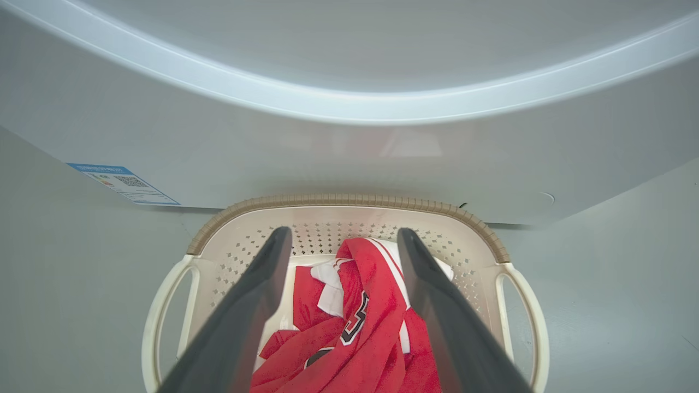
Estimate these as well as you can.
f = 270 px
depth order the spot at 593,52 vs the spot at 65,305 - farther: spot at 65,305
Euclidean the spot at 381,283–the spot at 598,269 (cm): 44
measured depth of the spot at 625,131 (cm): 18
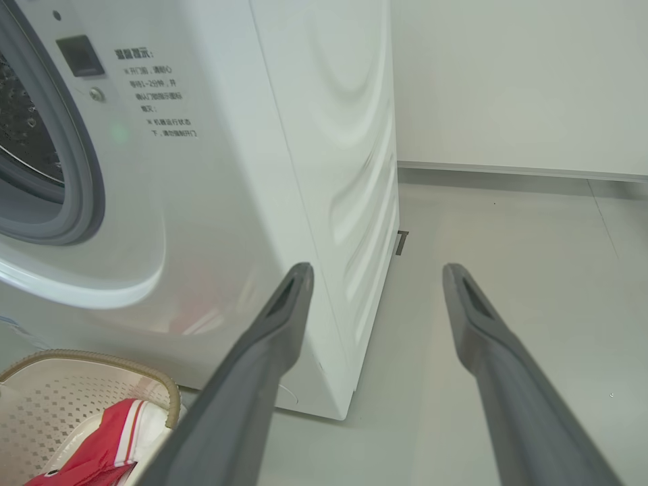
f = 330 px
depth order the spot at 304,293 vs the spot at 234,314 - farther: spot at 234,314
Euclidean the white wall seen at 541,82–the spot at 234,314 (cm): 74
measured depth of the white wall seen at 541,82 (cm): 64
